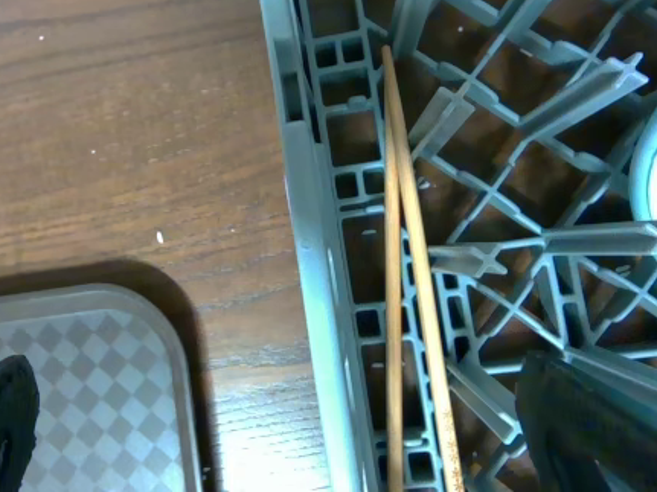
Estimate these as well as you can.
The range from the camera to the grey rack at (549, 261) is 22 centimetres.
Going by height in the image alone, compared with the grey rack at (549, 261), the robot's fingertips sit lower.
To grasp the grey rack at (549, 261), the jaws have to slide right.
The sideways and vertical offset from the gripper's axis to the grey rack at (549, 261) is 13 centimetres right and 4 centimetres down.
